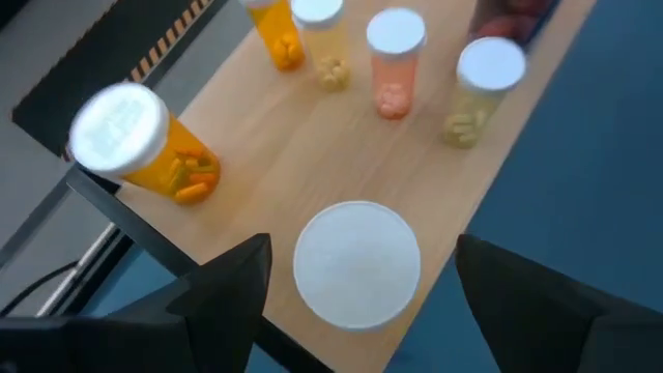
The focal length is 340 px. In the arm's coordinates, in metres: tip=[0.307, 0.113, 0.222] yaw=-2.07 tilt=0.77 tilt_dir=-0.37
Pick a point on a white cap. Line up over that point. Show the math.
White cap: pixel (118, 136)
Spot straight below the gripper: (368, 264)
Gap right in the image: about -0.111 m
Gap up in the image: about 0.057 m
Image right, in the arm's axes = (cos(yaw), sin(yaw)) = (cos(-2.07), sin(-2.07)) = (-0.479, -0.878)
Image up, in the arm's axes = (-sin(yaw), cos(yaw)) = (0.878, -0.479)
Move = gap right * image right + gap up * image up = -0.111 * (-0.479, -0.878) + 0.057 * (0.878, -0.479) = (0.103, 0.070) m
Target = tip + move = (0.307, 0.113) + (0.103, 0.070) = (0.410, 0.183) m
Length of the move = sqrt(0.103^2 + 0.070^2) = 0.125 m
Lined up before the move (within 0.02 m)? 0.125 >= 0.02, so no
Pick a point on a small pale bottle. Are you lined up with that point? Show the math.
Small pale bottle: pixel (491, 67)
Spot straight below the gripper: (368, 264)
Gap right in the image: about 0.055 m
Gap up in the image: about 0.077 m
Image right, in the arm's axes = (cos(yaw), sin(yaw)) = (cos(-2.07), sin(-2.07)) = (-0.479, -0.878)
Image up, in the arm's axes = (-sin(yaw), cos(yaw)) = (0.878, -0.479)
Move = gap right * image right + gap up * image up = 0.055 * (-0.479, -0.878) + 0.077 * (0.878, -0.479) = (0.041, -0.085) m
Target = tip + move = (0.307, 0.113) + (0.041, -0.085) = (0.348, 0.028) m
Length of the move = sqrt(0.041^2 + (-0.085)^2) = 0.094 m
Lined up (within 0.02 m)? 0.094 >= 0.02, so no
